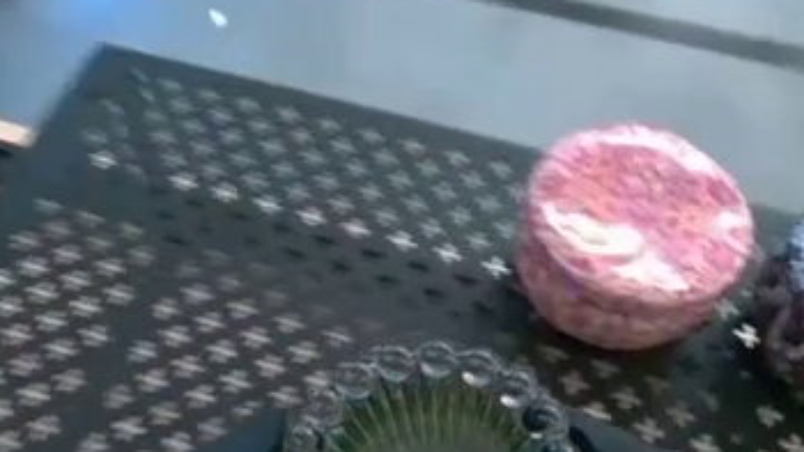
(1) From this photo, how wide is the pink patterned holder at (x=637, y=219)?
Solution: 0.059 m.
